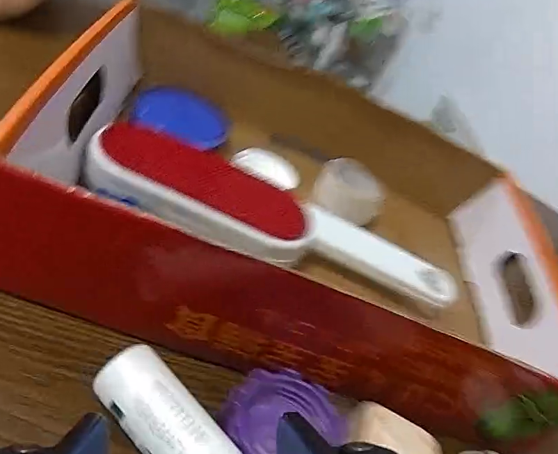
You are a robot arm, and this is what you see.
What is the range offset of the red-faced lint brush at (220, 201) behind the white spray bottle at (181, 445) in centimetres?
10.2 cm
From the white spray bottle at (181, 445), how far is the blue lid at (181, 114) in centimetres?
23.3 cm
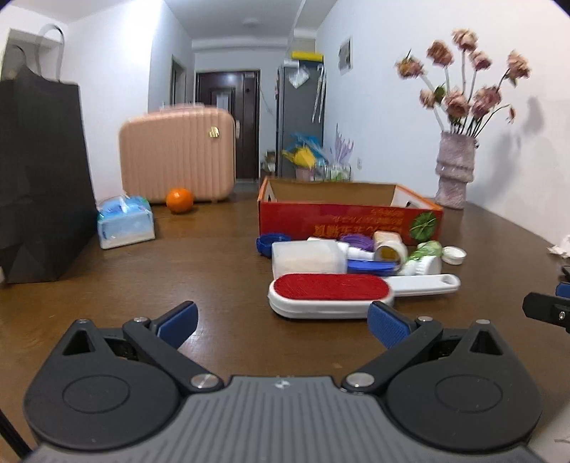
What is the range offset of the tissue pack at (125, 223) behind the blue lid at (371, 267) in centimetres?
9.6 cm
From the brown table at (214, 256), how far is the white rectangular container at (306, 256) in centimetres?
14.8 cm
